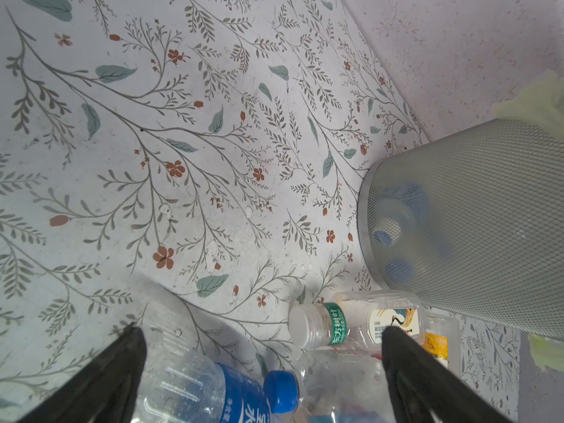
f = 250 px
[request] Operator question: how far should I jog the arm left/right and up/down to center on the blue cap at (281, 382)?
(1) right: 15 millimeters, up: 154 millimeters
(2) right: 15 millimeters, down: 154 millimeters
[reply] (2) right: 15 millimeters, down: 154 millimeters
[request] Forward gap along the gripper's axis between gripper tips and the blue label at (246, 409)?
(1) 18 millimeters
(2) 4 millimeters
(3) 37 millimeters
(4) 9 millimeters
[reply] (3) 37 millimeters
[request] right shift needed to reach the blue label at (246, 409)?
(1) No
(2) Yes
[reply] (1) No
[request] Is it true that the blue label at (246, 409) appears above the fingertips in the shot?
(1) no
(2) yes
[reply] (1) no
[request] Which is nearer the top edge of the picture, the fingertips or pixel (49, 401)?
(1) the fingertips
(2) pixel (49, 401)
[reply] (1) the fingertips
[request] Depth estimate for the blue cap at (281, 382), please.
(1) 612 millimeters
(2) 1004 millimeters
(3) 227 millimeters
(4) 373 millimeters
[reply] (3) 227 millimeters
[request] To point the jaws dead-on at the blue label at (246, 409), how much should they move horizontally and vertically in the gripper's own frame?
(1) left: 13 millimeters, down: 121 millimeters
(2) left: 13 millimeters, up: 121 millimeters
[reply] (1) left: 13 millimeters, down: 121 millimeters
